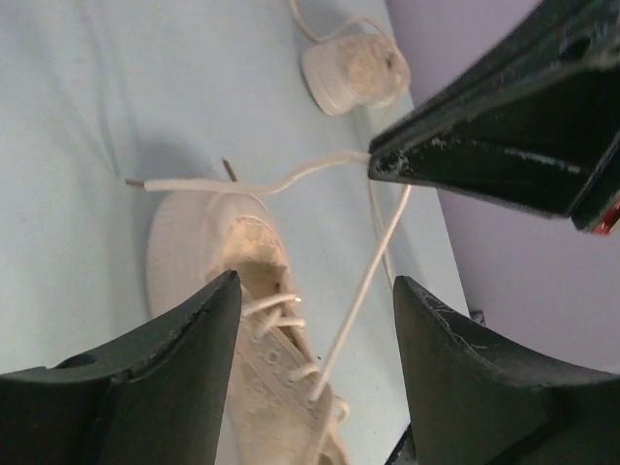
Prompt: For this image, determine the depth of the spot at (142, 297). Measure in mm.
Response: 249 millimetres.

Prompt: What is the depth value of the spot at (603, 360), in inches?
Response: 29.2 inches.

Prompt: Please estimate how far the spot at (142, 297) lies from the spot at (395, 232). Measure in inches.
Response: 15.7 inches.

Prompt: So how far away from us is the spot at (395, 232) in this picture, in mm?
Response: 581 millimetres.

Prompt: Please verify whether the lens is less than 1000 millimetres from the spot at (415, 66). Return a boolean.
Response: True

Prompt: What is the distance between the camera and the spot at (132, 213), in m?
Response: 0.256 metres.

